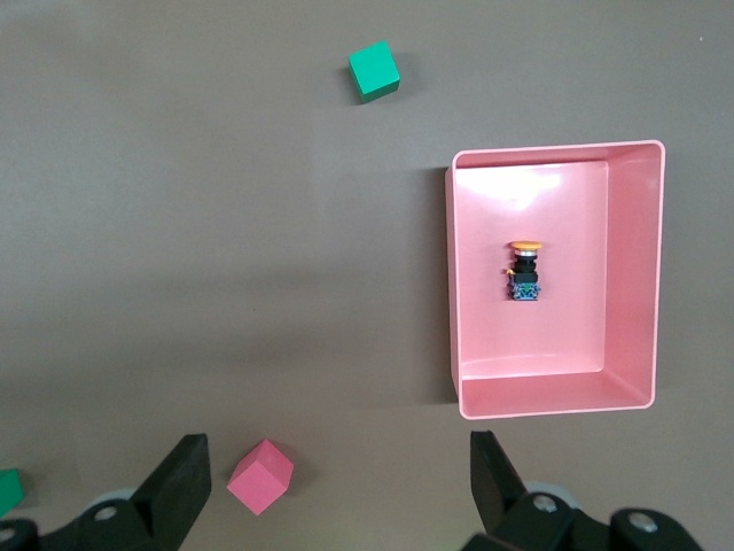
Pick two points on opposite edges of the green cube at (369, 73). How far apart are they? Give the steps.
True size ≈ 5.2 cm
Endpoints: (354, 79), (395, 63)
Apparent size = √((395 − 354)² + (79 − 63)²) = 44 px
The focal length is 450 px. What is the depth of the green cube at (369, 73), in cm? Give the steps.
Distance from the camera = focal length × true size ÷ apparent size = 450 × 5.2 ÷ 44 = 53.2 cm
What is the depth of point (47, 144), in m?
0.59
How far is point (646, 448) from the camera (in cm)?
66.0
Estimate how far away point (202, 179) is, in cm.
60.1
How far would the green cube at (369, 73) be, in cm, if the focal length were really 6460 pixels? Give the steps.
Distance from the camera = focal length × true size ÷ apparent size = 6460 × 5.2 ÷ 44 = 763.5 cm
